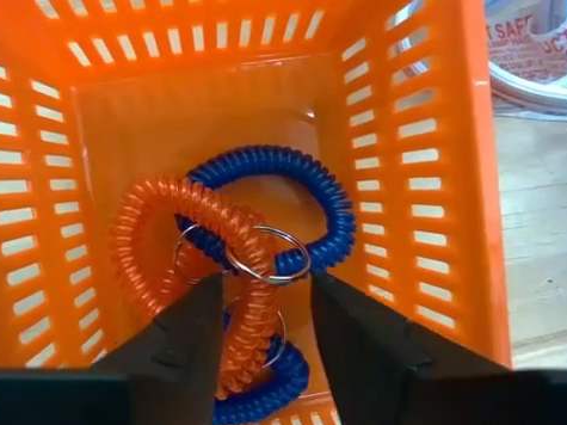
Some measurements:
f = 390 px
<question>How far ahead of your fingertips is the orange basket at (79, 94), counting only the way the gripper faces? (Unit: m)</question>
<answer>It's 0.033 m.</answer>
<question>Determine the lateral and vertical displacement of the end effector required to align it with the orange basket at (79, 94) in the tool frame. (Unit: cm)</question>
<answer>The in-plane displacement from the gripper axis to the orange basket at (79, 94) amounts to 6.0 cm to the left and 5.1 cm up.</answer>
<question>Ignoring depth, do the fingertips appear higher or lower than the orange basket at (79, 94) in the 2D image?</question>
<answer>In the 2D image, the fingertips appear lower than the orange basket at (79, 94).</answer>
